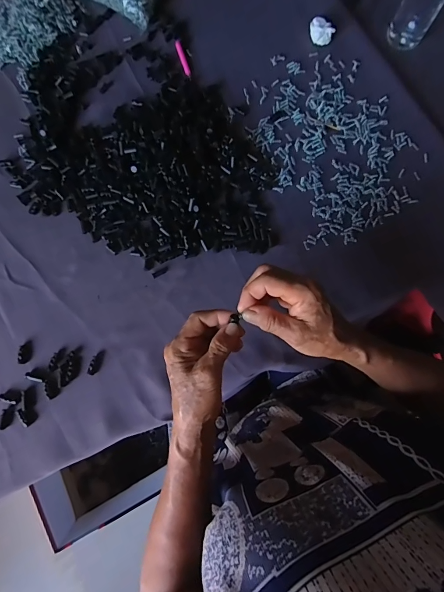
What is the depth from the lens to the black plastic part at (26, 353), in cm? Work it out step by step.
Opposite edges: (27, 340), (23, 364)
Real size across the line of sight ≈ 3.2 cm
Size in the image = sqrt((27 - 23)^2 + (364 - 340)^2) = 24 px
Focal length ≈ 340 px
Distance = focal length * real size / size in the image = 340 * 3.2 / 24 = 45.3 cm
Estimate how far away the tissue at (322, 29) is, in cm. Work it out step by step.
Opposite edges: (320, 16), (320, 46)
Real size across the line of sight ≈ 4.9 cm
Size in the image = 46 - 16 = 30 px
Distance = focal length * real size / size in the image = 340 * 4.9 / 30 = 55.5 cm
